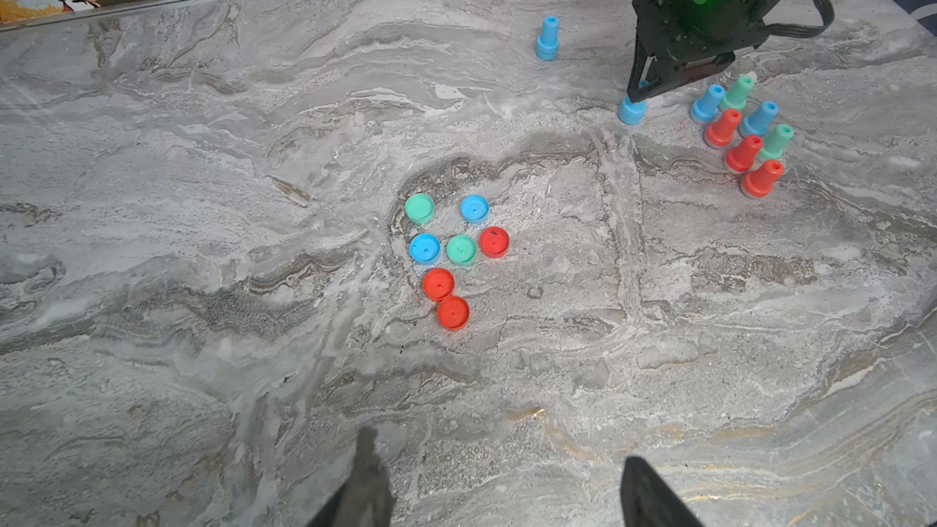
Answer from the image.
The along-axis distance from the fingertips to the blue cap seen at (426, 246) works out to 24.8 cm.
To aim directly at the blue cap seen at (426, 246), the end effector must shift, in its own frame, down.
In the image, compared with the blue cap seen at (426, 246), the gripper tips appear lower.
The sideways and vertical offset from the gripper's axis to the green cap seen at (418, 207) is 7.9 cm to the left and 3.6 cm down.
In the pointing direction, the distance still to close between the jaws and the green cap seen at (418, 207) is 28.0 cm.
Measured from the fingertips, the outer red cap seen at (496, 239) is 26.4 cm away.
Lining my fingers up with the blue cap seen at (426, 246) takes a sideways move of 6.8 cm to the left.
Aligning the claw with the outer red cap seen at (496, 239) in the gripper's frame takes 0.8 cm to the left and 5.5 cm down.
